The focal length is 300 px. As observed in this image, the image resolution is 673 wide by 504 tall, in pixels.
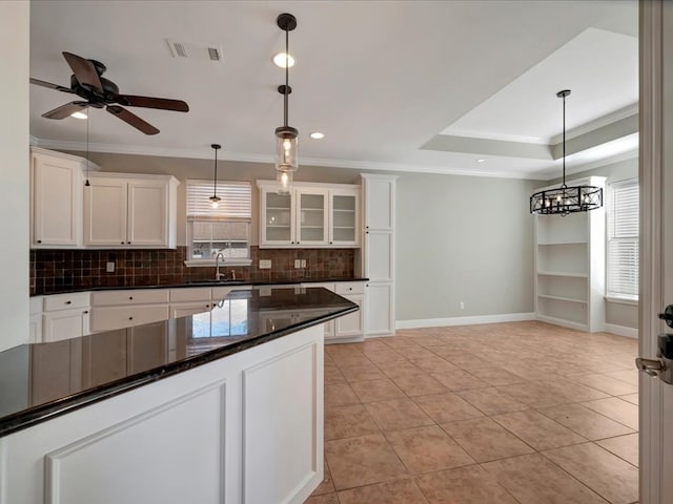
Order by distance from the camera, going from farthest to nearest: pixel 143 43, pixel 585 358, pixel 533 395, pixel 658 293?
pixel 585 358, pixel 533 395, pixel 143 43, pixel 658 293

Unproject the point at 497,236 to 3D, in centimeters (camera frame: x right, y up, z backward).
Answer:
(298, 28, -558)

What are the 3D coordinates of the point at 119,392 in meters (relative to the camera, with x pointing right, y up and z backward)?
(-0.56, -0.36, -0.78)

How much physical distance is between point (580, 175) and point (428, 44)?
4.74 metres

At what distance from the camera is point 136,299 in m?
3.59

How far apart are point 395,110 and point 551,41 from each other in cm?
134

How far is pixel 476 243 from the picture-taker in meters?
5.50

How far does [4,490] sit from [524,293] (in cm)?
661

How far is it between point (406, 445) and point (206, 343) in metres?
1.67

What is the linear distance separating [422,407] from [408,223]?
3218 mm

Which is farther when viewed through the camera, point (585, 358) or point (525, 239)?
point (525, 239)

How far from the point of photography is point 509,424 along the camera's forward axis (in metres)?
2.30

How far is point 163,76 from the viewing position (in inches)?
98.0

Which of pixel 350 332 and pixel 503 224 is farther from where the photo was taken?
pixel 503 224

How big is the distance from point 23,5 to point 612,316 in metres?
6.88

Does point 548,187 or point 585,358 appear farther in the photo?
point 548,187

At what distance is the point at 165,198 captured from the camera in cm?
393

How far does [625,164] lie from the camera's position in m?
4.57

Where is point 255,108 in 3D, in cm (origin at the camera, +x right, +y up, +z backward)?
(-82, 145, -306)

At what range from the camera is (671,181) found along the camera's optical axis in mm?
939

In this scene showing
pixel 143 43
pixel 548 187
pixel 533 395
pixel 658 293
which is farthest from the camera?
pixel 548 187

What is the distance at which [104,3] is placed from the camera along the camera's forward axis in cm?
176

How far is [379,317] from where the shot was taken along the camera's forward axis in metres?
4.60
